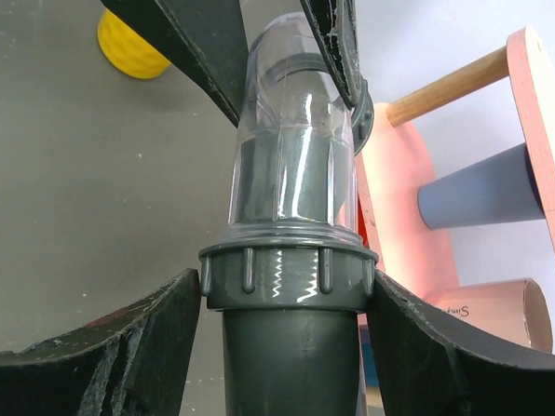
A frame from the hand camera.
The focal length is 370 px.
Q1. The gripper needs to line up with the yellow cup at (128, 51); what side-to-side move does that take (cm)? No need to be exact.
A1. Left 18 centimeters.

Q2. Does the TCP fall short of the yellow cup at (128, 51) after 10 centimeters along its heading? Return a boolean.
A2. True

